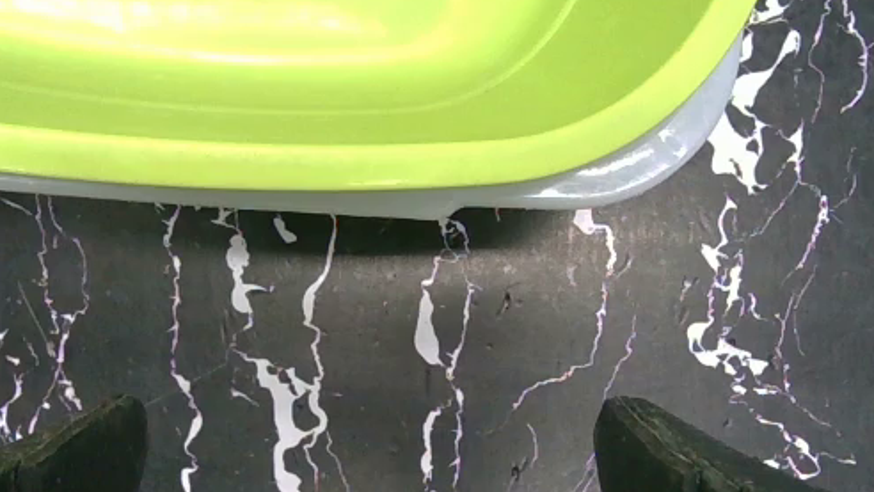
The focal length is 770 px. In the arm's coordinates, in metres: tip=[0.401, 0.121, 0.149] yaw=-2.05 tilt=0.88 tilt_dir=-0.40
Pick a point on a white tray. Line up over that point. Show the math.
White tray: pixel (652, 164)
Going straight down, the gripper lands at: (412, 367)
Offset right in the picture: about 0.060 m
Offset up in the picture: about 0.053 m
Picture right, in the arm's axes = (cos(yaw), sin(yaw)) = (cos(-2.05), sin(-2.05)) = (-0.461, -0.887)
Picture up, in the arm's axes = (-sin(yaw), cos(yaw)) = (0.887, -0.461)
Move = offset right * picture right + offset up * picture up = 0.060 * (-0.461, -0.887) + 0.053 * (0.887, -0.461) = (0.019, -0.078) m
Goal = tip + move = (0.401, 0.121) + (0.019, -0.078) = (0.420, 0.043) m
Length of the move = sqrt(0.019^2 + (-0.078)^2) = 0.080 m
Lined up to begin with (within 0.02 m)? 0.080 >= 0.02, so no
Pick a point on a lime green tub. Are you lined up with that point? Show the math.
Lime green tub: pixel (190, 31)
Going straight down, the gripper lands at: (412, 367)
Offset right in the picture: about -0.054 m
Offset up in the picture: about 0.095 m
Picture right, in the arm's axes = (cos(yaw), sin(yaw)) = (cos(-2.05), sin(-2.05)) = (-0.461, -0.887)
Picture up, in the arm's axes = (-sin(yaw), cos(yaw)) = (0.887, -0.461)
Move = offset right * picture right + offset up * picture up = -0.054 * (-0.461, -0.887) + 0.095 * (0.887, -0.461) = (0.109, 0.004) m
Goal = tip + move = (0.401, 0.121) + (0.109, 0.004) = (0.510, 0.125) m
Length of the move = sqrt(0.109^2 + 0.004^2) = 0.109 m
Lined up (within 0.02 m)? 0.109 >= 0.02, so no
